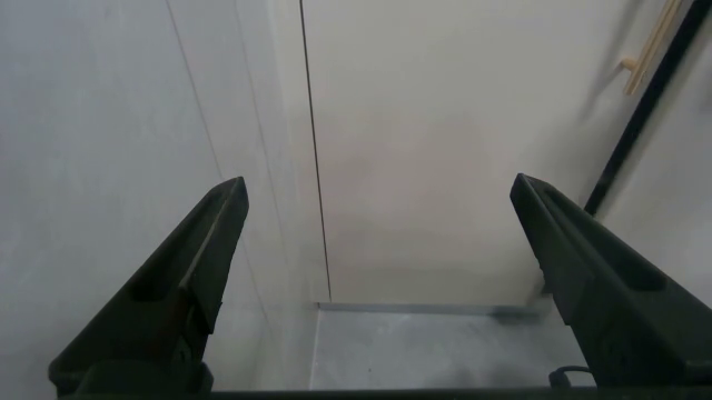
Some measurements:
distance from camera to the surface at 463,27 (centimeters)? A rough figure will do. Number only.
37

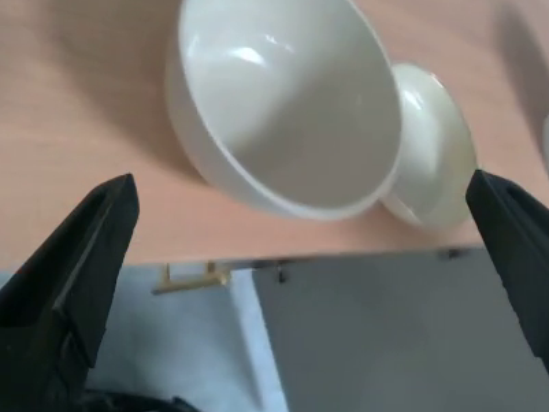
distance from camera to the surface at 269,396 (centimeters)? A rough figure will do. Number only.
116

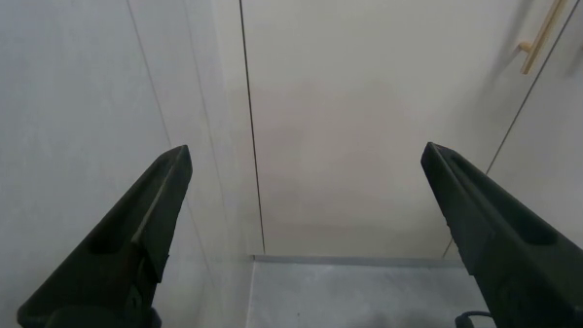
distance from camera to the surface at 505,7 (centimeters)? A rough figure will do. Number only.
38

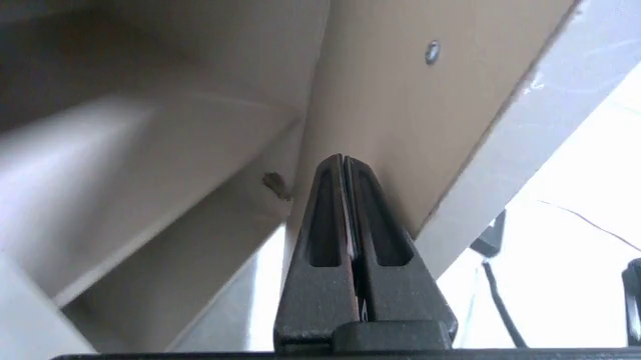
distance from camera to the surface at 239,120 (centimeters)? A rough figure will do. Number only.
49

